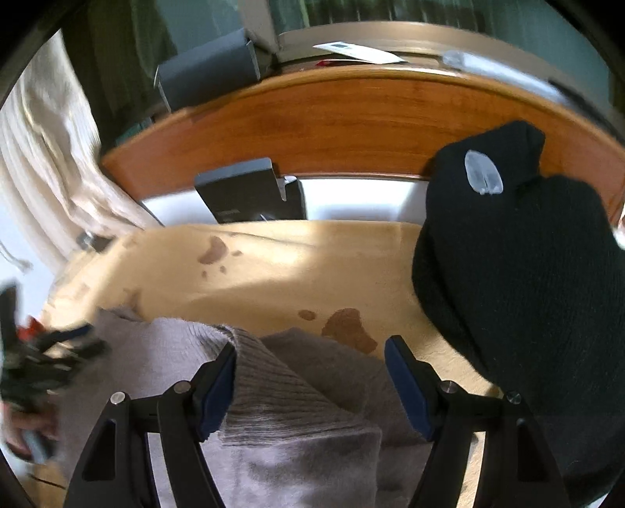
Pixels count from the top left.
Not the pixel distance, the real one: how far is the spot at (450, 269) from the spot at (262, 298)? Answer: 15.6 cm.
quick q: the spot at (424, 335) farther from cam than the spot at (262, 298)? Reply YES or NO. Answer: NO.
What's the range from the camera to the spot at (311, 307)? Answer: 19.9 cm.
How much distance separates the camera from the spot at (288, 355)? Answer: 16.2 cm.
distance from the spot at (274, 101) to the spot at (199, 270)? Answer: 19.8 cm.
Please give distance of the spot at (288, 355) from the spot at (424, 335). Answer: 10.2 cm.
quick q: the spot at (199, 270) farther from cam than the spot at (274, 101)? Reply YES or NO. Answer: YES.
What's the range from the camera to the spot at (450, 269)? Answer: 12.7 cm.
